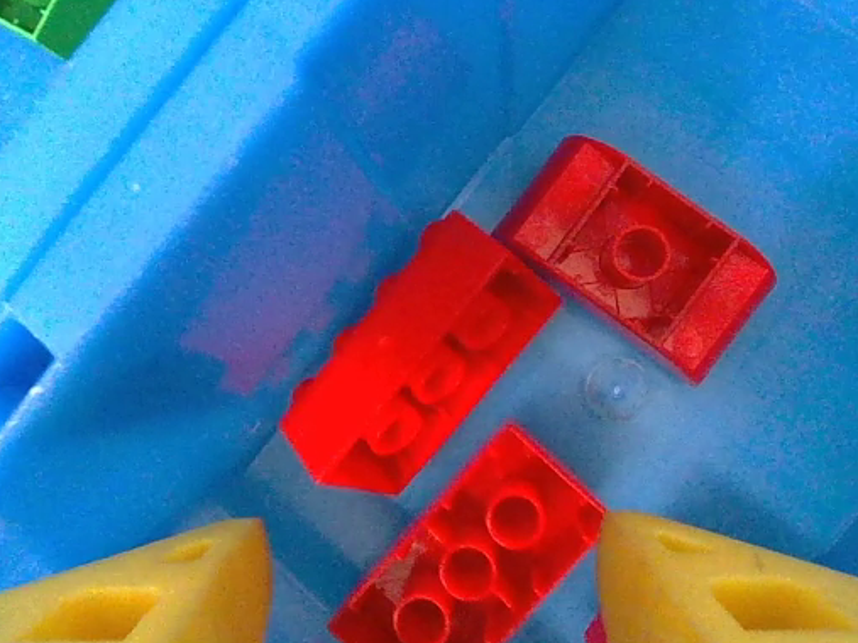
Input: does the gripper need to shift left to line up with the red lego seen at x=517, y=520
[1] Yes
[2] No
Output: [2] No
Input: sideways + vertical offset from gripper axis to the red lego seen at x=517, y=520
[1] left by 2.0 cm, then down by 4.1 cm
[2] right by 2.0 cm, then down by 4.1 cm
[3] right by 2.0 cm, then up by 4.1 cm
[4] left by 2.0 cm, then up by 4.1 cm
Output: [2] right by 2.0 cm, then down by 4.1 cm
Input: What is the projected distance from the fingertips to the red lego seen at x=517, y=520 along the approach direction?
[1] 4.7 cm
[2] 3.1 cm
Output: [1] 4.7 cm
